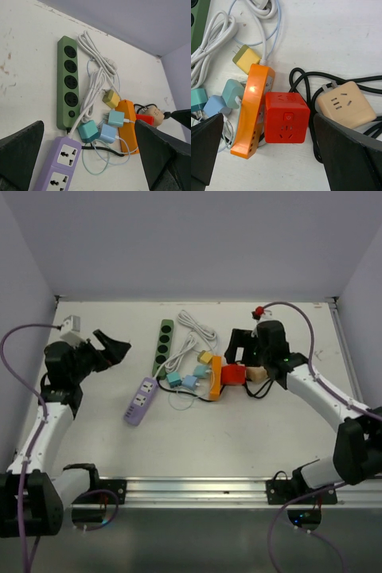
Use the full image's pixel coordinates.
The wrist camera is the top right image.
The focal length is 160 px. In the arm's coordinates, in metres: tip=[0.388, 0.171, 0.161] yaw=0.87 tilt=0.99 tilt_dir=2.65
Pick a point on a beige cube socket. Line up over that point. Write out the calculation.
Beige cube socket: pixel (344, 104)
Going straight down, the gripper lands at: (283, 115)
Error right in the image ≈ 0.079 m
Error up in the image ≈ 0.015 m
Image right, in the arm's axes = (cos(yaw), sin(yaw)) = (cos(0.87), sin(0.87)) = (0.645, 0.764)
Image up, in the arm's axes = (-sin(yaw), cos(yaw)) = (-0.764, 0.645)
Move = error right × image right + error up × image up = 0.079 × (0.645, 0.764) + 0.015 × (-0.764, 0.645) = (0.039, 0.070) m
Goal = tip + move = (0.388, 0.171) + (0.039, 0.070) = (0.427, 0.241) m
Length of the move = √(0.039² + 0.070²) = 0.080 m
Lined up already (within 0.02 m)? 0.080 ≥ 0.02, so no
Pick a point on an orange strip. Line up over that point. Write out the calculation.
Orange strip: pixel (252, 112)
Going straight down, the gripper lands at: (283, 115)
Error right in the image ≈ -0.056 m
Error up in the image ≈ 0.003 m
Image right, in the arm's axes = (cos(yaw), sin(yaw)) = (cos(0.87), sin(0.87)) = (0.645, 0.764)
Image up, in the arm's axes = (-sin(yaw), cos(yaw)) = (-0.764, 0.645)
Move = error right × image right + error up × image up = -0.056 × (0.645, 0.764) + 0.003 × (-0.764, 0.645) = (-0.038, -0.041) m
Goal = tip + move = (0.388, 0.171) + (-0.038, -0.041) = (0.350, 0.130) m
Length of the move = √((-0.038)² + (-0.041)²) = 0.056 m
Lined up already (within 0.02 m)? 0.056 ≥ 0.02, so no
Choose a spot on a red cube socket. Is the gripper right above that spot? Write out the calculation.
Red cube socket: pixel (286, 118)
Going straight down, the gripper lands at: (283, 115)
Error right in the image ≈ 0.003 m
Error up in the image ≈ -0.004 m
Image right, in the arm's axes = (cos(yaw), sin(yaw)) = (cos(0.87), sin(0.87)) = (0.645, 0.764)
Image up, in the arm's axes = (-sin(yaw), cos(yaw)) = (-0.764, 0.645)
Move = error right × image right + error up × image up = 0.003 × (0.645, 0.764) + (-0.004) × (-0.764, 0.645) = (0.005, 0.000) m
Goal = tip + move = (0.388, 0.171) + (0.005, 0.000) = (0.393, 0.171) m
Length of the move = √(0.005² + 0.000²) = 0.005 m
Lined up (within 0.02 m)? 0.005 < 0.02, so yes
